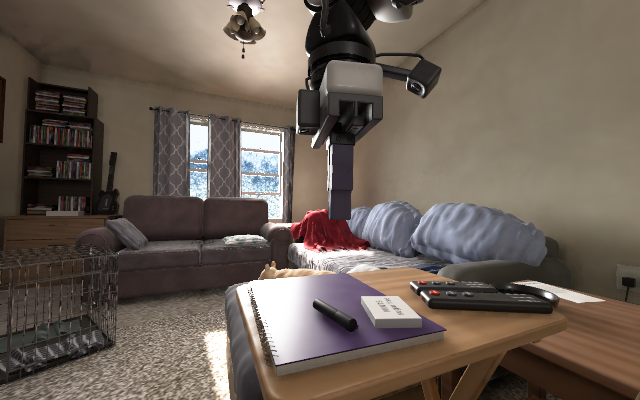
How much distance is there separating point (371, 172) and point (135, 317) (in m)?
2.75

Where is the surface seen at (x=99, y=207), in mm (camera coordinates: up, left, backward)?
(-86, 2541, -2866)

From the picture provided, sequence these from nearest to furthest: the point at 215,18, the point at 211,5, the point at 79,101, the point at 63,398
1. the point at 63,398
2. the point at 211,5
3. the point at 215,18
4. the point at 79,101

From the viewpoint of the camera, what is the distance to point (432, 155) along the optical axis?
7.689 feet

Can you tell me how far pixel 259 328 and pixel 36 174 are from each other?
12.420 ft

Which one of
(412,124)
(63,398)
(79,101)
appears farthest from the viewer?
(79,101)

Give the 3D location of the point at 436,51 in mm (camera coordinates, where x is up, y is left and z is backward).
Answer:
(1392, -1092, -2331)

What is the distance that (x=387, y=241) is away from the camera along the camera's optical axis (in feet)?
6.66

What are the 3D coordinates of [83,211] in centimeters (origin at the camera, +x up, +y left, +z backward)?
(-12.5, 257.9, -271.3)

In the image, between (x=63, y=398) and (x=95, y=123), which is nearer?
(x=63, y=398)

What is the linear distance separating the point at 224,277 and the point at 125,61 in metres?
2.67

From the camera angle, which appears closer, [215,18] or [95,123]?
[215,18]

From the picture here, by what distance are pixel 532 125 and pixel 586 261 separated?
33.96 inches

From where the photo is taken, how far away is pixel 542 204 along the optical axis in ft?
5.10

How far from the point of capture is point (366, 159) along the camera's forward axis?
10.979 feet

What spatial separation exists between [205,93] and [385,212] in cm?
307.2

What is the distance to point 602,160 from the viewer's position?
1321 millimetres

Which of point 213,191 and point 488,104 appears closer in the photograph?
point 488,104

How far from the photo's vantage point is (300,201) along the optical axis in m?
4.09

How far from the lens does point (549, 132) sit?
5.028 feet

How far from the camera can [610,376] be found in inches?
16.14

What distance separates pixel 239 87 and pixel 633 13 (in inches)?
136.42

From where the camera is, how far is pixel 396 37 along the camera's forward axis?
2354mm
